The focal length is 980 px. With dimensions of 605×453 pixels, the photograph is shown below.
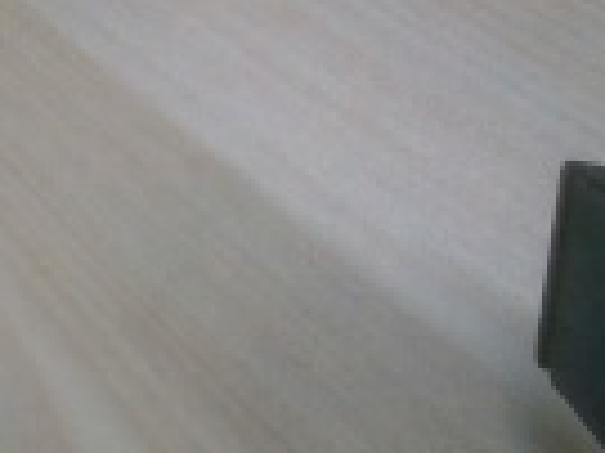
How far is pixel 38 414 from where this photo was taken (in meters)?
0.141

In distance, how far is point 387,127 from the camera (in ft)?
0.484

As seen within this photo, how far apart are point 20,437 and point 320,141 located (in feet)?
0.204

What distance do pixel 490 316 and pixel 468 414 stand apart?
13mm

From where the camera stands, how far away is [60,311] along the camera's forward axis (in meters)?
0.146

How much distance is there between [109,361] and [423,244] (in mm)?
48

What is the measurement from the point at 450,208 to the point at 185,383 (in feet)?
0.147

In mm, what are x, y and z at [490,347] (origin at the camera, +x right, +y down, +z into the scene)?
(24, 16, 135)

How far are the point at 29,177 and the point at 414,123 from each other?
61mm

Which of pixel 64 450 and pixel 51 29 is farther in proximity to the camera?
pixel 51 29

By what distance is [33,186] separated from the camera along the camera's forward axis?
0.503 ft

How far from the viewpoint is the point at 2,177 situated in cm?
15.5

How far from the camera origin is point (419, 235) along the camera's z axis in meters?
0.141

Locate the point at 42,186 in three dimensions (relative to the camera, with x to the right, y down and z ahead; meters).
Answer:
(-0.042, -0.006, 0.153)

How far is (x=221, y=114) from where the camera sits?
15.2 centimetres

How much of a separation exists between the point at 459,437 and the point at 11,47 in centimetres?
9.6

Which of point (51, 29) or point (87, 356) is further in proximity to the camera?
point (51, 29)

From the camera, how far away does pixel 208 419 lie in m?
0.137

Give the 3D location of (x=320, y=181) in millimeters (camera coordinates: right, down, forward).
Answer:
(2, -7, 146)

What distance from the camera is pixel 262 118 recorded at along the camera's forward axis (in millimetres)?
151
